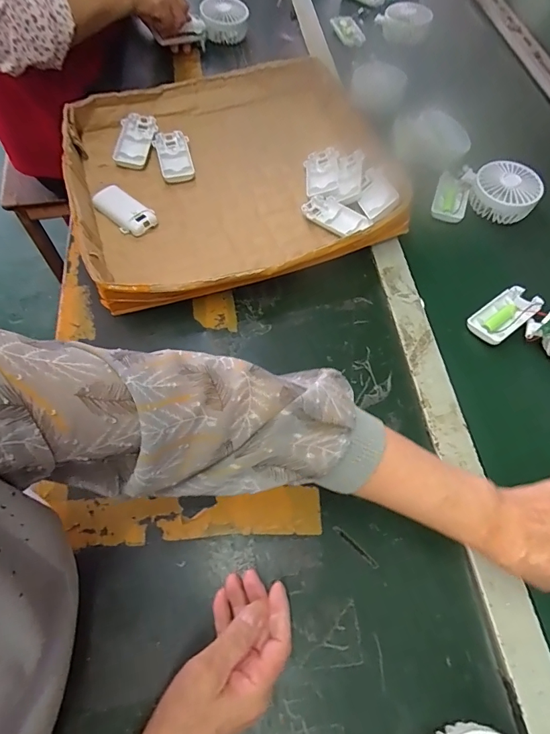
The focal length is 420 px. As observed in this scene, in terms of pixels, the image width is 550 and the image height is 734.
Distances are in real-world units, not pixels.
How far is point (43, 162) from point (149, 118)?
0.830 ft

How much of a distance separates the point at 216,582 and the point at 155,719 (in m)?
0.10

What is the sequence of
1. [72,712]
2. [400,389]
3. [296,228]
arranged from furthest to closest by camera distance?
[296,228]
[400,389]
[72,712]

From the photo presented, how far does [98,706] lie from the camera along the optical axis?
328mm

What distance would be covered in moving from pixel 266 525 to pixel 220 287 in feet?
0.87

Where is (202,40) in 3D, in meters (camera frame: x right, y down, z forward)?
(-0.133, -0.601, 0.767)

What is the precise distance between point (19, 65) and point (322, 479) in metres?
0.67

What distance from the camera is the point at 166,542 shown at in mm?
386

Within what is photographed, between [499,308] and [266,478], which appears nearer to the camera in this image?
[266,478]

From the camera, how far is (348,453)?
0.977 ft

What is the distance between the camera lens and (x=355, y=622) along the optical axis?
1.188ft

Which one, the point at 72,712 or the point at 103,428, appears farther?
the point at 72,712

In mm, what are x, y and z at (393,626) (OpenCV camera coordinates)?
(103, 226, 362)

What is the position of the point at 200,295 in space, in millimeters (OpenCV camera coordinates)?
(-89, -85, 497)

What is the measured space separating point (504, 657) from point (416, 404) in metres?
0.23

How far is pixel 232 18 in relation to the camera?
733 mm

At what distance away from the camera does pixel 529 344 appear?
1.597 ft

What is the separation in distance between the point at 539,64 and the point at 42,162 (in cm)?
91.7

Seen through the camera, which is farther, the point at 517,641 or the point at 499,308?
the point at 499,308

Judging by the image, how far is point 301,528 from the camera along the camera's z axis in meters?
0.40

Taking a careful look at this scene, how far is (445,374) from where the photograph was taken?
0.46 m

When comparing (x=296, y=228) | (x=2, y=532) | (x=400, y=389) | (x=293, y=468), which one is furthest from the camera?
(x=296, y=228)

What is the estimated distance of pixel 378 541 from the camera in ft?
1.29
